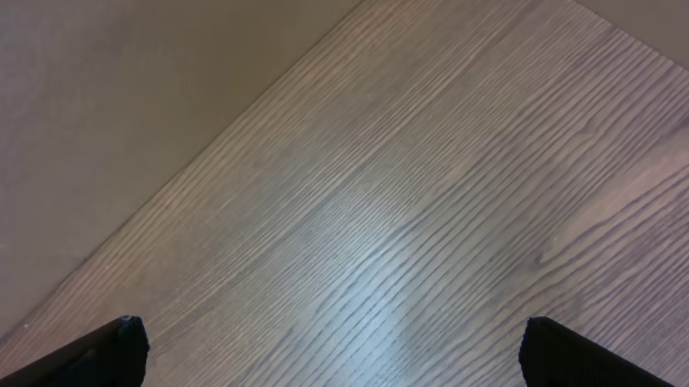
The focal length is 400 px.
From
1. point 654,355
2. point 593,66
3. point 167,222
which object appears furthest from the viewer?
point 167,222

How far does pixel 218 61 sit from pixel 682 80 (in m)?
0.492

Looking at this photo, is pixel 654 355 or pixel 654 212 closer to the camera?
pixel 654 355

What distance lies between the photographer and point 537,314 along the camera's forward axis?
1.307 ft

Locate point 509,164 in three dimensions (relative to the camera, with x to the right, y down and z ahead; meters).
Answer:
(0.180, -0.031, 0.439)

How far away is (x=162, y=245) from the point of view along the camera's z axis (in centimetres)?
50.0

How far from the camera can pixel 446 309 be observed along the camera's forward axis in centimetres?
41.5

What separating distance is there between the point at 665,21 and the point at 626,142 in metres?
0.135

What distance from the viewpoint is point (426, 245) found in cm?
43.5

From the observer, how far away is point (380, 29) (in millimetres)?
511

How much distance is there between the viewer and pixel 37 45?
29.0 cm

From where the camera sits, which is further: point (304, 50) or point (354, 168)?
point (304, 50)

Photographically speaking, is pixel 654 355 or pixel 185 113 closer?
pixel 654 355

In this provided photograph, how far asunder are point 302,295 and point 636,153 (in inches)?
15.08

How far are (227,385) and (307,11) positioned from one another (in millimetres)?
446

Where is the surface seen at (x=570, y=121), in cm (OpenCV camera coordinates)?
(24.5, -7.9, 43.7)

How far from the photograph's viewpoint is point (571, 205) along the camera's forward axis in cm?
41.7

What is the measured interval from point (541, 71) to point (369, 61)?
199mm

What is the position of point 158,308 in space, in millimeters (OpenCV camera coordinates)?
(-231, 143, 480)

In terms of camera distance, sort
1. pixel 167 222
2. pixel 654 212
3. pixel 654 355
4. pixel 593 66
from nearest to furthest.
pixel 654 355 → pixel 654 212 → pixel 593 66 → pixel 167 222

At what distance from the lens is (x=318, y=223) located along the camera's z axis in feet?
1.527

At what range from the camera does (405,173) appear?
0.459 metres

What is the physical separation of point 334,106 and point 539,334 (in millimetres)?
436
